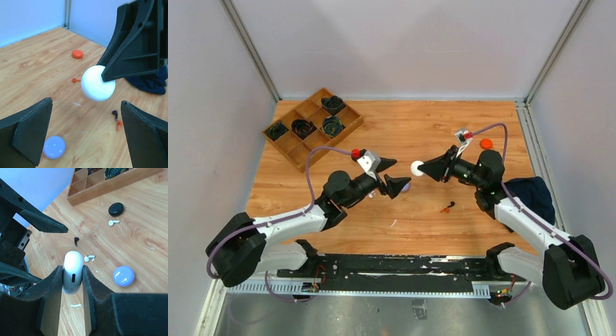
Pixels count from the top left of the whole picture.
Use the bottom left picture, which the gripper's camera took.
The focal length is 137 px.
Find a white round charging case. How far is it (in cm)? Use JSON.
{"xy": [73, 269], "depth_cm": 13.3}
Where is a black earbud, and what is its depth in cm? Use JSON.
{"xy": [76, 239], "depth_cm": 47.6}
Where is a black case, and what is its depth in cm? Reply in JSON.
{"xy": [116, 209], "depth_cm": 42.3}
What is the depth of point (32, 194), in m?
0.697
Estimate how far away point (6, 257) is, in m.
0.211
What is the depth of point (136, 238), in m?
0.359
